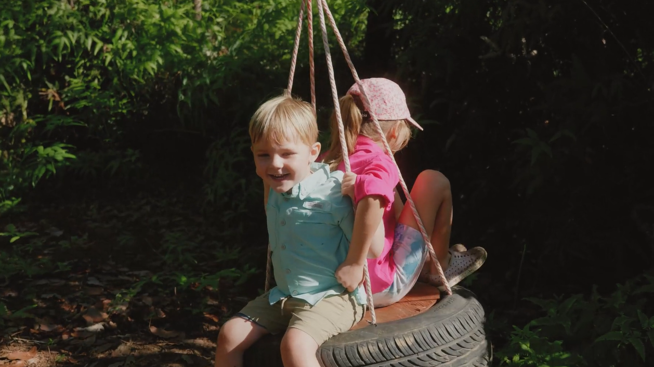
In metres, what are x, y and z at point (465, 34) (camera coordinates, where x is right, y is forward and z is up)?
(1.04, 4.88, 1.12)

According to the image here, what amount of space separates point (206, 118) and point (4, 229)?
89.7 inches

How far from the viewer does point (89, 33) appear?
23.7 ft

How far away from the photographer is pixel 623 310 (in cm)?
366

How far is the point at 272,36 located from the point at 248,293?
294cm

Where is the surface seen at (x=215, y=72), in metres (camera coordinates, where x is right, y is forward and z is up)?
(-1.17, 6.86, 1.17)

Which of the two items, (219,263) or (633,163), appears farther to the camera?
(219,263)

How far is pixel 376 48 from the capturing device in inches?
244

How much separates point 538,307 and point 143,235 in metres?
3.75

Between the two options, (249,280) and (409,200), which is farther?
(249,280)

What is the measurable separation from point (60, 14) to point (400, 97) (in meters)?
5.48

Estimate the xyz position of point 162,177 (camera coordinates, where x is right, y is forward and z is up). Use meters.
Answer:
(-1.89, 7.50, 0.07)

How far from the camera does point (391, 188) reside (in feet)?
8.80

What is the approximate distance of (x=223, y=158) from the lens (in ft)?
21.3

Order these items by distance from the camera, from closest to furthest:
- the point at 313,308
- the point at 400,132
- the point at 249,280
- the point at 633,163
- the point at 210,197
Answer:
the point at 313,308 < the point at 400,132 < the point at 633,163 < the point at 249,280 < the point at 210,197

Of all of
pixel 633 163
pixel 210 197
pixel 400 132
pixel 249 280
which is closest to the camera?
pixel 400 132

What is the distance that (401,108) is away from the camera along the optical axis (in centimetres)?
304

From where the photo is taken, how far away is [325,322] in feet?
8.48

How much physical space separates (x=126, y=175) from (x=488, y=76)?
429 cm

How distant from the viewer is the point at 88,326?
4555mm

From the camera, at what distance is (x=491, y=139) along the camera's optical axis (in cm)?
495

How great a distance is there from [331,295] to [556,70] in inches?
116
